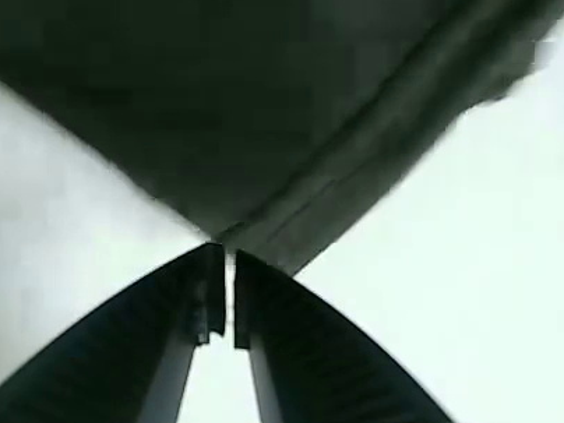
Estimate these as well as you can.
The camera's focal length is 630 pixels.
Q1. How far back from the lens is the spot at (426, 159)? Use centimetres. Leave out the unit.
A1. 18

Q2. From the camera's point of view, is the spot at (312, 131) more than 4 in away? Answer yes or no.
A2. Yes

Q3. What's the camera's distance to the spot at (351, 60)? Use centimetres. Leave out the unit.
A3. 17

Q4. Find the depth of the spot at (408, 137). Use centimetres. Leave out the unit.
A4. 18

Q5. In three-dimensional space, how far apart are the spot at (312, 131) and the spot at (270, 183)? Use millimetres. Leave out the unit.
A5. 19

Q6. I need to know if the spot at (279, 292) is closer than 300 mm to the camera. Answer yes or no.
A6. Yes

